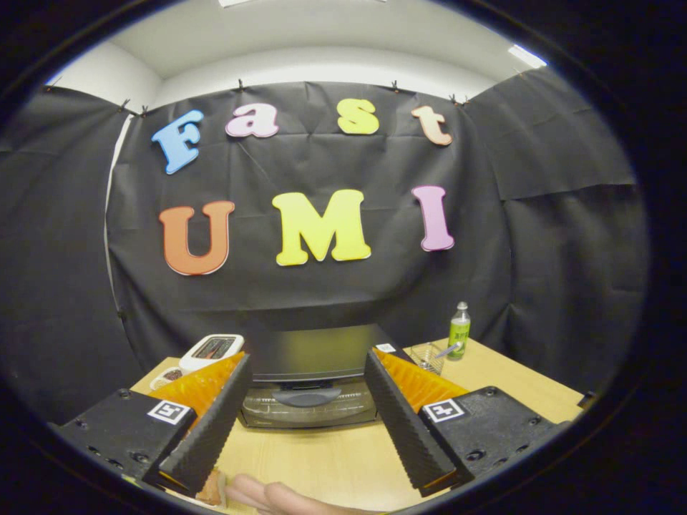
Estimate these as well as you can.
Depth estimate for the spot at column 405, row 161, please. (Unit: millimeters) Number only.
901

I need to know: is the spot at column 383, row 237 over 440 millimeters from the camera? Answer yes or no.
yes

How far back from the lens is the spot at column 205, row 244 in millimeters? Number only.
714

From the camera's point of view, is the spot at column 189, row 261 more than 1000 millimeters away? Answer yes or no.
no

